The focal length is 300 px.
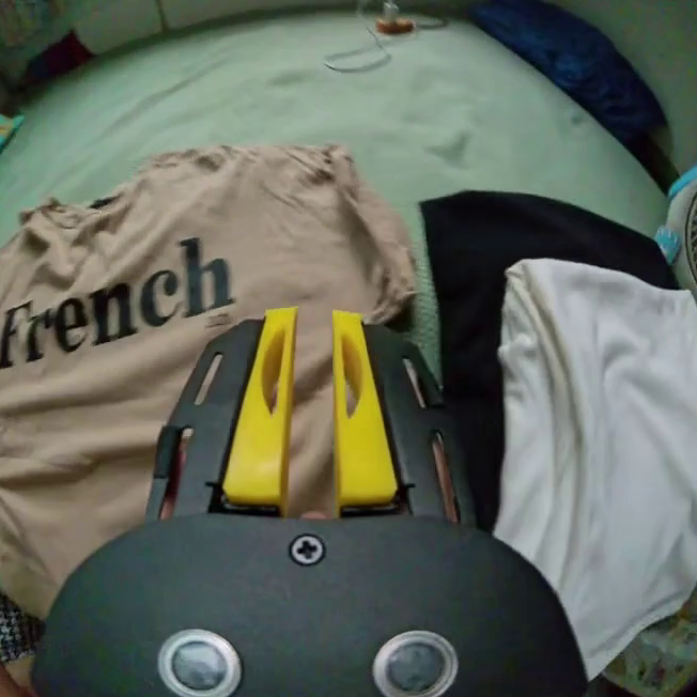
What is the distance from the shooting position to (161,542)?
0.042 m

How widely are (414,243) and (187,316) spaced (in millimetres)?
263

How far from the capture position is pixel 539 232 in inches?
7.64

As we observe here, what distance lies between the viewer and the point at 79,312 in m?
0.268

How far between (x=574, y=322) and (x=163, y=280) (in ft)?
1.258

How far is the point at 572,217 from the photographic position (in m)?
0.202

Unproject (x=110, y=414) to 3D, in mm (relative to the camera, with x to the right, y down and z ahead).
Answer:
(-251, 77, 251)

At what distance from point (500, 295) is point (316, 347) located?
16.4 centimetres

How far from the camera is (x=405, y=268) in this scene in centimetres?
27.4

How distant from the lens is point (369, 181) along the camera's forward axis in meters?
0.348

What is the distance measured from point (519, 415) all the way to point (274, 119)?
531mm

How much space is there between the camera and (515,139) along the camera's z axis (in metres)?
0.412

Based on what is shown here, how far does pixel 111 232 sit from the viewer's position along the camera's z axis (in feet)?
0.983

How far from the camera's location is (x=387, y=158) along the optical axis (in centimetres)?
36.4

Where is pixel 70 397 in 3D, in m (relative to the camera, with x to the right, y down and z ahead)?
(-0.317, 0.065, 0.246)

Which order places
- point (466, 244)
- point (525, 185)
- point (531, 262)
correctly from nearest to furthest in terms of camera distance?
point (531, 262) < point (466, 244) < point (525, 185)

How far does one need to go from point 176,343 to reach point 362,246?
0.222 m

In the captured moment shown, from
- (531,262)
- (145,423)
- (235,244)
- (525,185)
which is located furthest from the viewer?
(525,185)

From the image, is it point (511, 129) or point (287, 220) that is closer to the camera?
point (287, 220)

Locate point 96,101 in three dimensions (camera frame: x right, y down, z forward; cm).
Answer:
(-67.2, -66.2, 43.2)

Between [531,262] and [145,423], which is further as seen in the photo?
[145,423]

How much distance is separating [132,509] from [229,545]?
0.980ft

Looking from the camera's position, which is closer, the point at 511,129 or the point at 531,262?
the point at 531,262
